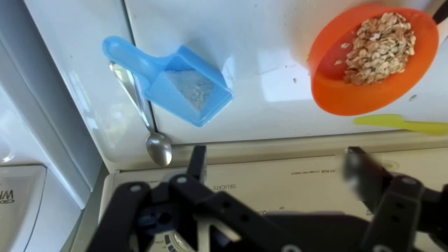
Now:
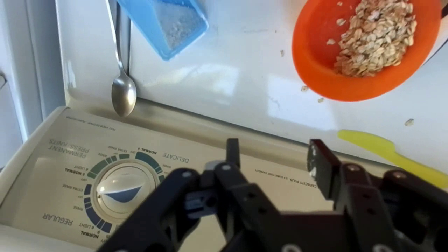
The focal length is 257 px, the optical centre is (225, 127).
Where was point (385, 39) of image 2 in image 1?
[388, 54]
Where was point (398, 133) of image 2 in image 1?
[404, 107]
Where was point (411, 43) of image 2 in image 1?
[412, 53]
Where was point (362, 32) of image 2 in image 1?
[367, 51]
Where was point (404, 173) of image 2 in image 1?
on the gripper
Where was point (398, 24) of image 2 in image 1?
[399, 41]
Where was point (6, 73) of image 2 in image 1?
[43, 162]
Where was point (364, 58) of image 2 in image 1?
[371, 70]
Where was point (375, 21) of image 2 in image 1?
[377, 40]
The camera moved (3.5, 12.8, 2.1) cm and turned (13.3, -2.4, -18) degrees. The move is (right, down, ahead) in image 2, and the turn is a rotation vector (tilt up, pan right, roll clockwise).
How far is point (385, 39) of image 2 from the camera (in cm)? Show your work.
Match in image 1: (388, 54)
Lens distortion: small
Without the rotation = (388, 54) rotated by (-13.3, 2.4, 18) degrees = (406, 169)
Disparity in y = 169 − 39 = 130 px
Pixels from centre = 169 − 127 = 42 px
Depth = (focal length × move down − pixels from centre × move ahead) ÷ disparity = (257 × 12.8 − 42 × 2.1) ÷ 130 = (3289.6 − 88.2) ÷ 130 = 3201.4 ÷ 130 = 24.6 cm
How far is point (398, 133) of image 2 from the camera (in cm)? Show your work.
Match in image 1: (404, 107)
Lens distortion: small
Without the rotation = (404, 107) rotated by (-13.3, 2.4, 18) degrees = (415, 229)
Disparity in y = 229 − 133 = 96 px
Pixels from centre = 229 − 127 = 102 px
Depth = (focal length × move down − pixels from centre × move ahead) ÷ disparity = (257 × 12.8 − 102 × 2.1) ÷ 96 = (3289.6 − 214.2) ÷ 96 = 3075.4 ÷ 96 = 32.0 cm
